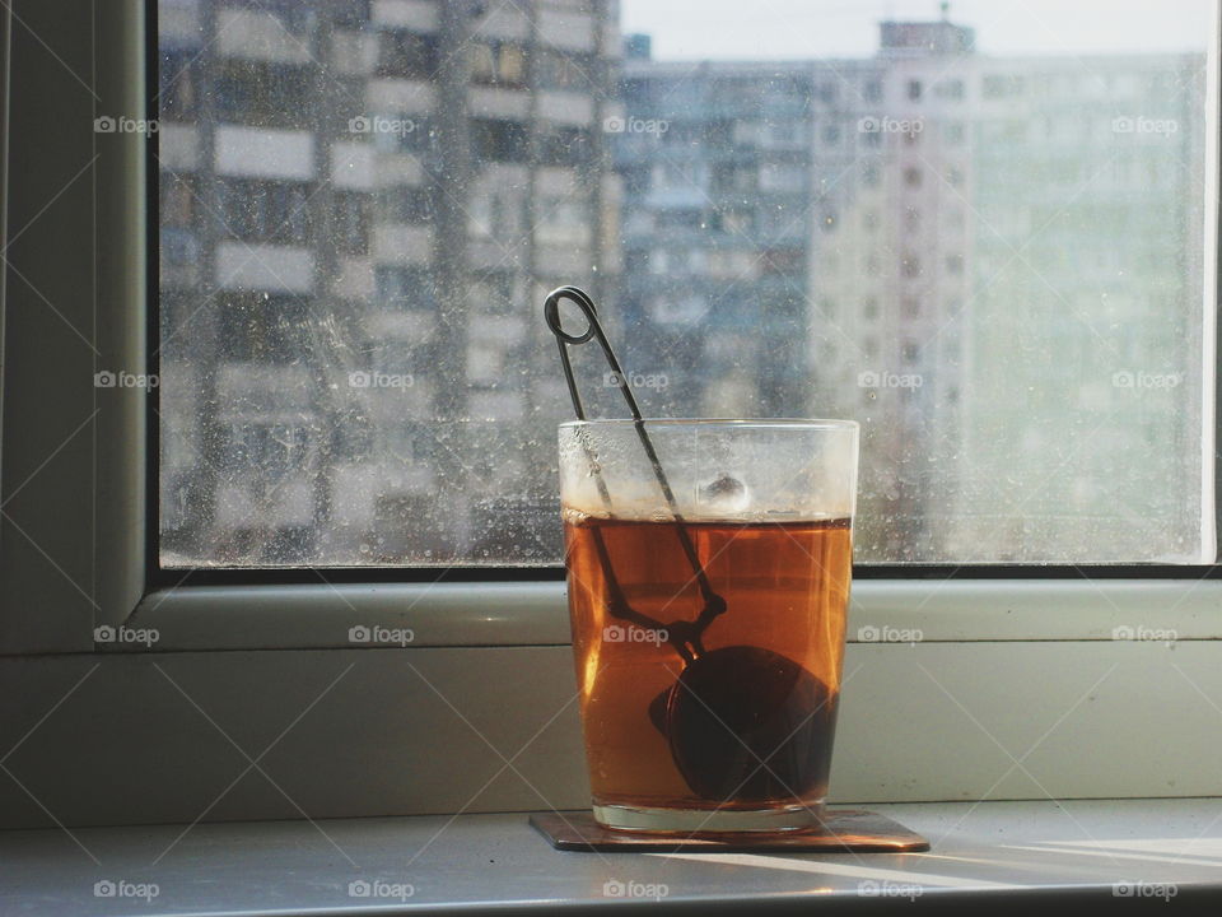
The camera sees the metal tea infuser at [716, 688] at a depth of 55.4 centimeters.
From where the picture was taken, the copper coaster at [806, 839] is about 55.6 centimeters away.
Looking at the surface at [763, 476] and the surface at [546, 178], the one further back is the surface at [546, 178].
Going straight from the glass of tea at [709, 614] to the copper coaster at [806, 839] covers 6.5 centimeters.
From where the picture was taken, the glass of tea at [709, 614] is about 55.5 centimeters away.
The depth of the surface at [271, 668] is 60.9 centimeters.
